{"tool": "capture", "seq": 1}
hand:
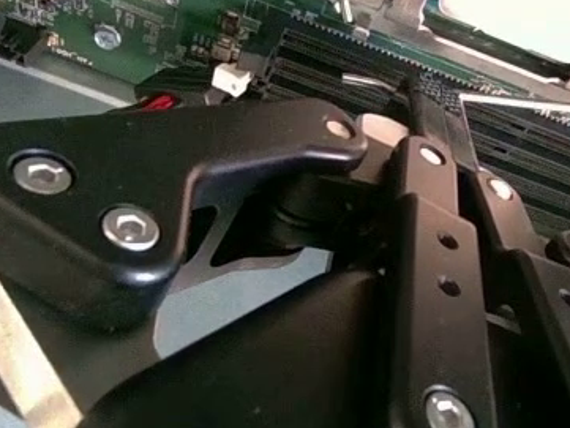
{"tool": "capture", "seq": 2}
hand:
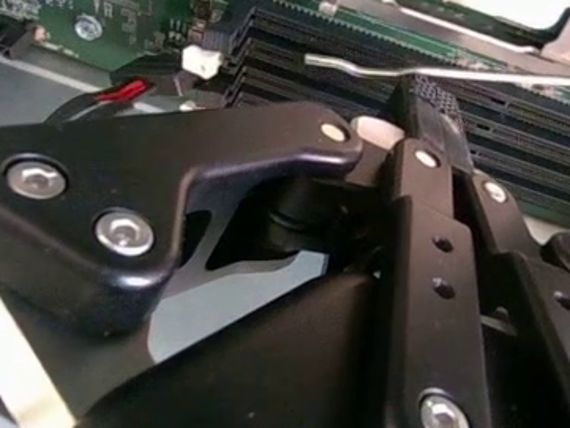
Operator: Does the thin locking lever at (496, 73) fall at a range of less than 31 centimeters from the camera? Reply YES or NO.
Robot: YES.
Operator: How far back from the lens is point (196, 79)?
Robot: 16.7 centimeters.
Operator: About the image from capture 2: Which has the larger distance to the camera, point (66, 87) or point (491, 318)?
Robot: Point (66, 87).
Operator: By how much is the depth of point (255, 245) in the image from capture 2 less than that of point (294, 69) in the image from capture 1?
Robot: 5.5 centimeters.
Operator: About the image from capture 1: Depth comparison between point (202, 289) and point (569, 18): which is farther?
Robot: Point (202, 289).
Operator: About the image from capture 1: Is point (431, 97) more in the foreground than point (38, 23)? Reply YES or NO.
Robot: YES.
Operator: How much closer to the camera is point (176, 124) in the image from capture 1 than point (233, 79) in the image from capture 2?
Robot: 7.2 centimeters.
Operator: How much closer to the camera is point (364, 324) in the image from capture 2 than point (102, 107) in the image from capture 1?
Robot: 11.3 centimeters.
